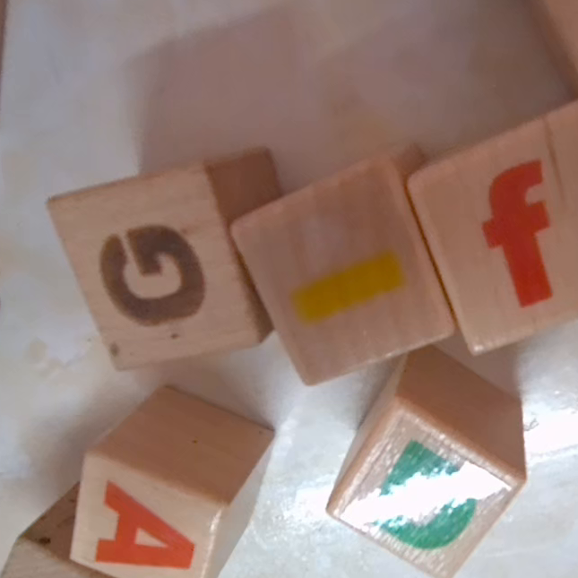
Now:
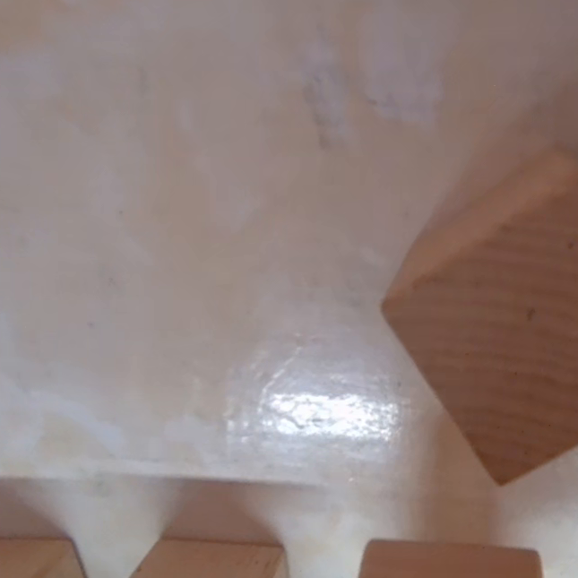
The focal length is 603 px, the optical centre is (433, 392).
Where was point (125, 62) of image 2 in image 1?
out of view
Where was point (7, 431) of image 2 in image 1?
out of view
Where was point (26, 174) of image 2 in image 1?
out of view
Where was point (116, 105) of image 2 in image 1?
out of view
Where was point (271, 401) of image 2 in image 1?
out of view
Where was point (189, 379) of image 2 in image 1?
out of view
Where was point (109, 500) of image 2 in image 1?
out of view
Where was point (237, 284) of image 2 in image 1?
out of view
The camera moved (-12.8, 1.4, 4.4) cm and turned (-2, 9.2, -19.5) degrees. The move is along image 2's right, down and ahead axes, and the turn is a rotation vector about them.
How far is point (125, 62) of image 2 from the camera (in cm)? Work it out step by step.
Same point in image 1: out of view, so can't triangulate
Depth: about 9.6 cm
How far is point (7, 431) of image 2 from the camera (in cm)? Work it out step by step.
Same point in image 1: out of view, so can't triangulate
Depth: about 12.5 cm
